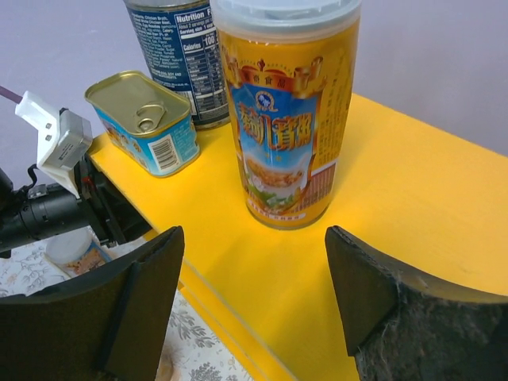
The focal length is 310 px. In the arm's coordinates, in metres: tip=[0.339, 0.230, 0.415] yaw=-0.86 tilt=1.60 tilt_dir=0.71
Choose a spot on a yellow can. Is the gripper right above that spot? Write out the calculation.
Yellow can: pixel (288, 51)
Going straight down, the gripper lands at: (263, 285)
Error right in the image ≈ 0.020 m
Error up in the image ≈ 0.040 m
Image right, in the arm's axes = (cos(yaw), sin(yaw)) = (cos(-0.86), sin(-0.86)) = (0.652, -0.758)
Image up, in the arm's axes = (-sin(yaw), cos(yaw)) = (0.758, 0.652)
Move = error right · image right + error up · image up = 0.020 · (0.652, -0.758) + 0.040 · (0.758, 0.652) = (0.043, 0.011) m
Goal = tip + move = (0.339, 0.230) + (0.043, 0.011) = (0.382, 0.241) m
Length of the move = √(0.043² + 0.011²) = 0.044 m
Lined up (within 0.02 m)? 0.044 ≥ 0.02, so no
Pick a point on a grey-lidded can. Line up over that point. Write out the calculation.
Grey-lidded can: pixel (175, 29)
Going straight down, the gripper lands at: (263, 285)
Error right in the image ≈ -0.056 m
Error up in the image ≈ 0.155 m
Image right, in the arm's axes = (cos(yaw), sin(yaw)) = (cos(-0.86), sin(-0.86)) = (0.652, -0.758)
Image up, in the arm's axes = (-sin(yaw), cos(yaw)) = (0.758, 0.652)
Move = error right · image right + error up · image up = -0.056 · (0.652, -0.758) + 0.155 · (0.758, 0.652) = (0.081, 0.144) m
Goal = tip + move = (0.339, 0.230) + (0.081, 0.144) = (0.420, 0.374) m
Length of the move = √(0.081² + 0.144²) = 0.165 m
Lined up already (within 0.02 m)? 0.165 ≥ 0.02, so no
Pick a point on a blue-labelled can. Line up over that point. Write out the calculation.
Blue-labelled can: pixel (145, 118)
Going straight down, the gripper lands at: (263, 285)
Error right in the image ≈ -0.086 m
Error up in the image ≈ 0.116 m
Image right, in the arm's axes = (cos(yaw), sin(yaw)) = (cos(-0.86), sin(-0.86)) = (0.652, -0.758)
Image up, in the arm's axes = (-sin(yaw), cos(yaw)) = (0.758, 0.652)
Move = error right · image right + error up · image up = -0.086 · (0.652, -0.758) + 0.116 · (0.758, 0.652) = (0.032, 0.141) m
Goal = tip + move = (0.339, 0.230) + (0.032, 0.141) = (0.371, 0.371) m
Length of the move = √(0.032² + 0.141²) = 0.145 m
Lined up already (within 0.02 m)? 0.145 ≥ 0.02, so no
